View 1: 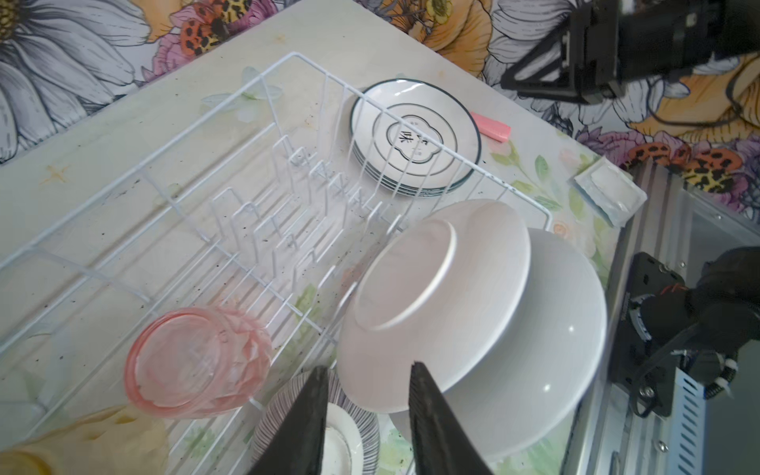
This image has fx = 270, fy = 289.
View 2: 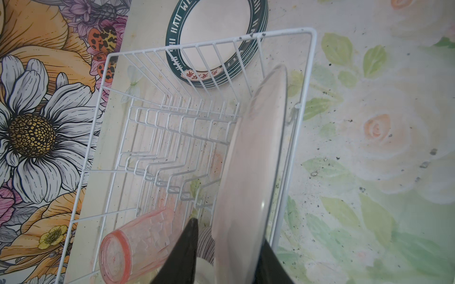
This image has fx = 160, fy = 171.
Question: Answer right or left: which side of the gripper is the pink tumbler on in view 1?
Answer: left

